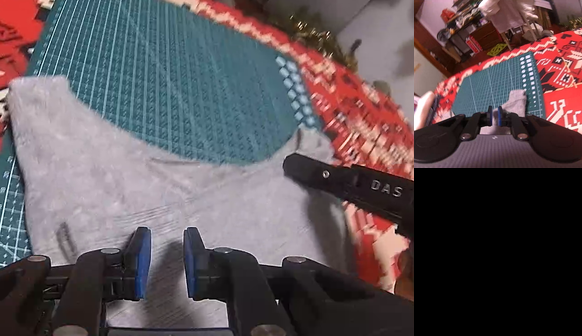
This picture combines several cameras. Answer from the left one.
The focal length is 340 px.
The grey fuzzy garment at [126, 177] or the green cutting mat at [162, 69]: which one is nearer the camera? The grey fuzzy garment.
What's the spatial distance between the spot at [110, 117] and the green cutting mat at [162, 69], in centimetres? 7.6 cm.
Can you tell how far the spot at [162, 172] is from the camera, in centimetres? 20.5 cm.
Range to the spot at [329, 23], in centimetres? 174.8 cm.
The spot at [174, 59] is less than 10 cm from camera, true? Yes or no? No.
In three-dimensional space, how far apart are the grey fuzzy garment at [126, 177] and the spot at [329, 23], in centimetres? 194.2 cm.
